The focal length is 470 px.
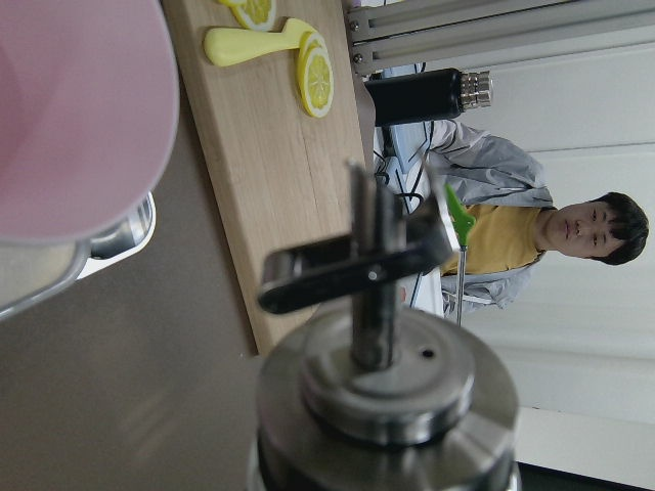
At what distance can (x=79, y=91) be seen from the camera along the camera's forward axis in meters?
0.12

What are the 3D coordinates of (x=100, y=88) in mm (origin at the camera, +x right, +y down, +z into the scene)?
(-59, -40, 122)

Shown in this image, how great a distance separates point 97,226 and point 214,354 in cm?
23.8

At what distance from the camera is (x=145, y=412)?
0.878 feet

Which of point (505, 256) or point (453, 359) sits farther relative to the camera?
point (505, 256)

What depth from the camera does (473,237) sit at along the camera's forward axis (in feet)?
5.01

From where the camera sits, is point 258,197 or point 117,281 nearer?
point 117,281

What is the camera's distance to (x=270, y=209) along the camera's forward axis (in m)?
0.35

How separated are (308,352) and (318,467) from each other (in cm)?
3.9

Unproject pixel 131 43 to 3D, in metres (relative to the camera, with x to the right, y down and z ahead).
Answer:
(-0.048, -0.049, 0.116)

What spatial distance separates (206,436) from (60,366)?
0.12 metres

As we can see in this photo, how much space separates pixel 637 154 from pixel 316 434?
2392 mm

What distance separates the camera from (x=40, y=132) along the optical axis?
0.13 metres

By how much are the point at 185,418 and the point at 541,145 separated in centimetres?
227.3

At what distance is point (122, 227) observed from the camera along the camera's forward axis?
0.23 meters

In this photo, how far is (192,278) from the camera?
30.2 cm

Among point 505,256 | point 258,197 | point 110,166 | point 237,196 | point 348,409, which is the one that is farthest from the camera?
point 505,256

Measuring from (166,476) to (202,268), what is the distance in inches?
4.97

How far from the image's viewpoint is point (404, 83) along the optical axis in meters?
0.69

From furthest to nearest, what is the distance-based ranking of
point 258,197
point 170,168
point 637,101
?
point 637,101, point 258,197, point 170,168

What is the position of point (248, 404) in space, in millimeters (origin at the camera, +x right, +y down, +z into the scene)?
(-60, 121, 355)

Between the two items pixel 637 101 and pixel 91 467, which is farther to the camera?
pixel 637 101

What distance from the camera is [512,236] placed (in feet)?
5.00
